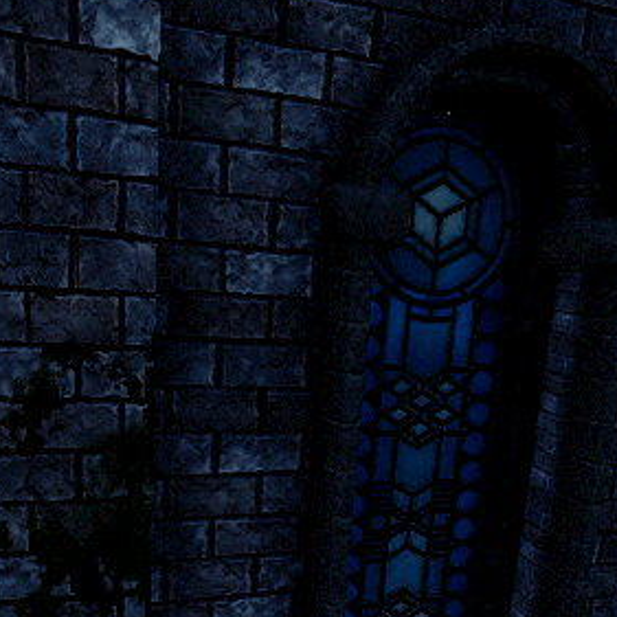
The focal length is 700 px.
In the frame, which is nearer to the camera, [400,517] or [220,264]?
[220,264]

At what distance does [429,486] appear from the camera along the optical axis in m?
3.69

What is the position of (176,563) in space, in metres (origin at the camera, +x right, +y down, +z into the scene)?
(-0.56, 1.09, 2.90)

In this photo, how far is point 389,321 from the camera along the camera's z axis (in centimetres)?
355

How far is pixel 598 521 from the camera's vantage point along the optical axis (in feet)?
10.3

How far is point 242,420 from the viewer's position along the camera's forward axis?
293 cm

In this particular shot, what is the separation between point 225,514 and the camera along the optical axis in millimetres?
2940

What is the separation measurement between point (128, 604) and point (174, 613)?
0.41 metres

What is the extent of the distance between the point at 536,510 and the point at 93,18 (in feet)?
9.21

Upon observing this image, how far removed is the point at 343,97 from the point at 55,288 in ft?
4.37

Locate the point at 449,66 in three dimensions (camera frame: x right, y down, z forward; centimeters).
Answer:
(53, -86, 275)

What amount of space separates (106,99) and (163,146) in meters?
0.36

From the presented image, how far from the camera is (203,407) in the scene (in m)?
2.88

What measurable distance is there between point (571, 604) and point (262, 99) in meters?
2.66

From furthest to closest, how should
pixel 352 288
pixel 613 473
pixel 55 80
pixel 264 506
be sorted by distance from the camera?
pixel 613 473
pixel 264 506
pixel 352 288
pixel 55 80

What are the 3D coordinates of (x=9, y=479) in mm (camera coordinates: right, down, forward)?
(-1024, 605, 2439)

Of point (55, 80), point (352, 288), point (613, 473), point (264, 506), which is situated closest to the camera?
point (55, 80)

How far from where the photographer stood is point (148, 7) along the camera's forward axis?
2471 mm

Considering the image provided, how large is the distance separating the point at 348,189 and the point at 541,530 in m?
1.97

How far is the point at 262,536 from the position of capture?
9.82 feet

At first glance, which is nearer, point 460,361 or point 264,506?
point 264,506

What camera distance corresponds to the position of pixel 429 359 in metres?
3.62
